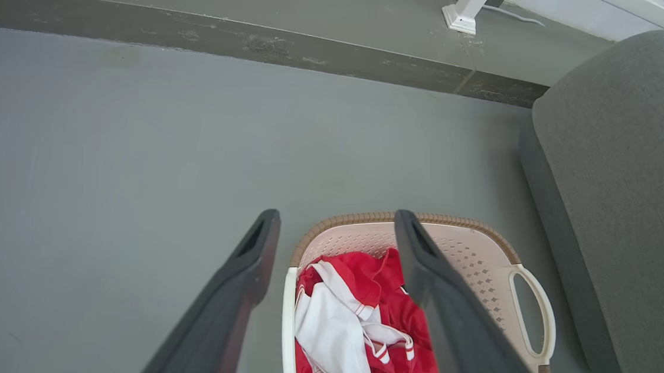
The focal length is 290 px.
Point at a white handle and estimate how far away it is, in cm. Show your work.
Location: (541, 356)
Endpoints: (523, 266), (548, 363)
Span in the image = sqrt((548 - 523)^2 + (363 - 266)^2) = 100 px
Physical span ≈ 10.5 cm
Depth = focal length * physical span / span in the image = 290 * 10.5 / 100 = 30.4 cm
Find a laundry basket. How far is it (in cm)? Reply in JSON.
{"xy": [481, 254], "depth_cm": 37.3}
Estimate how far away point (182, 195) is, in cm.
41.7
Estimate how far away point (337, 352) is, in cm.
32.9
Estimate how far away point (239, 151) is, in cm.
46.5
